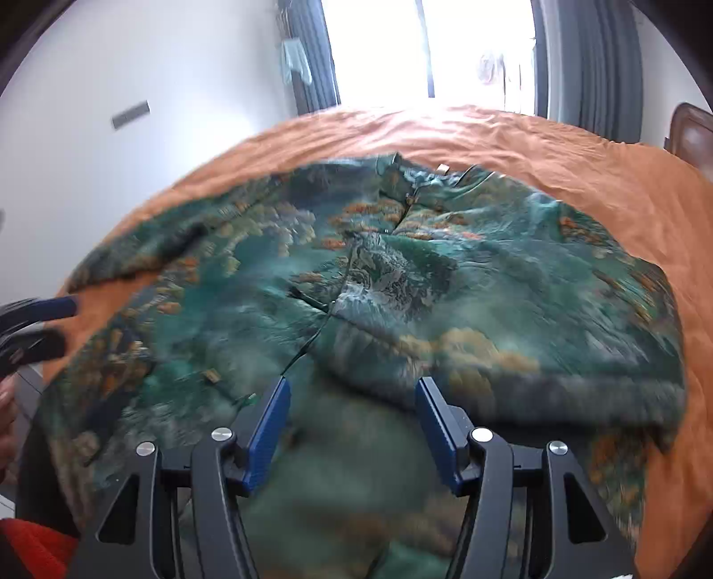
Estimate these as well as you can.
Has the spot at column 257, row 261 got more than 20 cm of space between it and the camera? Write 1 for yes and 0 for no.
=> 1
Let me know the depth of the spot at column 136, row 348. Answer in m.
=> 0.200
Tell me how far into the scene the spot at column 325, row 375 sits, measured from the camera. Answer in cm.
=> 16.6
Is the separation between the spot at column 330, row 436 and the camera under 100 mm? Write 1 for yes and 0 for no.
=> 0
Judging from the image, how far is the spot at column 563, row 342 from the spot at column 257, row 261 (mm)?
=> 282
